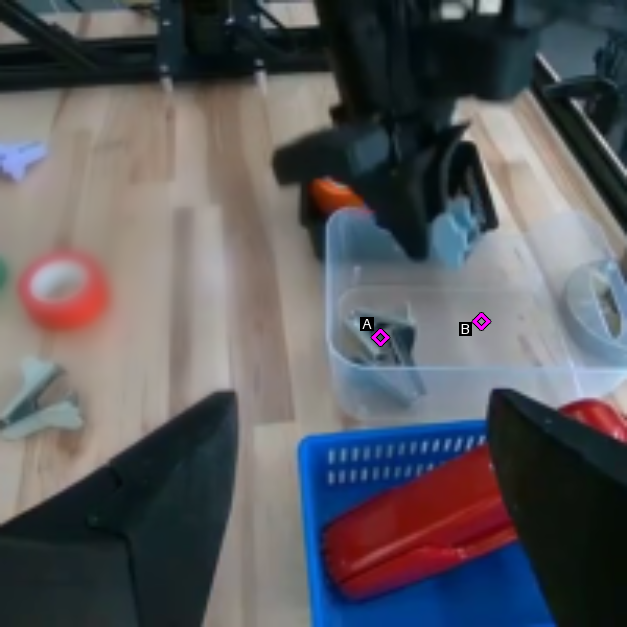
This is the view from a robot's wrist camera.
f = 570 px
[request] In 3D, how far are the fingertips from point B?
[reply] 36.3 cm
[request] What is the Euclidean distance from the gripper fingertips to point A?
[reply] 30.5 cm
